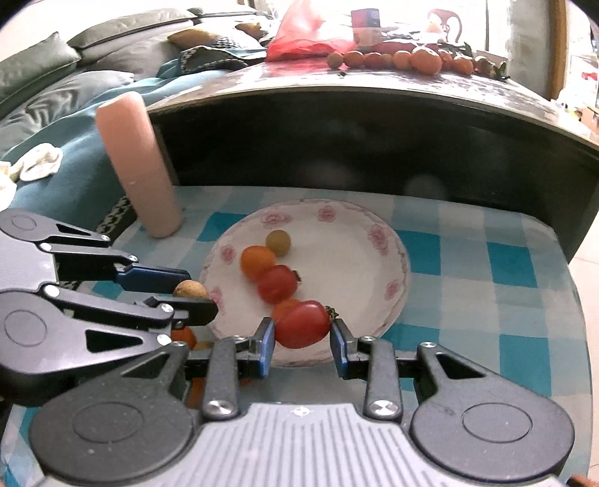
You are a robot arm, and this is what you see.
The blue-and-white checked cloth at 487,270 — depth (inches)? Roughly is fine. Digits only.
9
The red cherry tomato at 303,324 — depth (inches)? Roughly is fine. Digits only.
5
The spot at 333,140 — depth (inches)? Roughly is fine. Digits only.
11
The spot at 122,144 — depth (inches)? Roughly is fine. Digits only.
9
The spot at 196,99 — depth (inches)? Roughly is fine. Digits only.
11
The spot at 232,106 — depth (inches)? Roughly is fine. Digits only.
11
